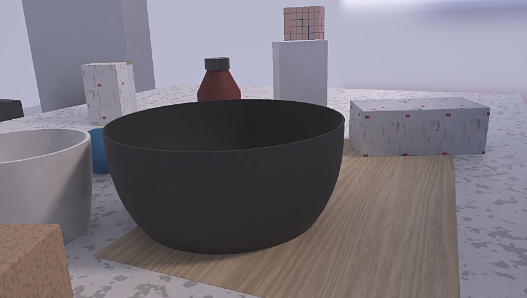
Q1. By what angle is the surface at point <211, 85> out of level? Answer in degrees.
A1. 62

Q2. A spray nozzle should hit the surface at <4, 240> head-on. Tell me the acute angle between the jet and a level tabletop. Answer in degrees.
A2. 90

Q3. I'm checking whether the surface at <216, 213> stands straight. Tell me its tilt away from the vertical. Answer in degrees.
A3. 11

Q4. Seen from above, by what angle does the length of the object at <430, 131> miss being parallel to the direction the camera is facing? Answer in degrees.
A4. 89

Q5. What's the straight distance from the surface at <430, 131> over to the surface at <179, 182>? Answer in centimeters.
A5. 37.3

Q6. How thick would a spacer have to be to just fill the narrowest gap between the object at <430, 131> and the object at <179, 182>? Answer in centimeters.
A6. 11.5

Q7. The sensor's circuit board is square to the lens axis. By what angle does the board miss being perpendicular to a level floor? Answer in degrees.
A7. 16

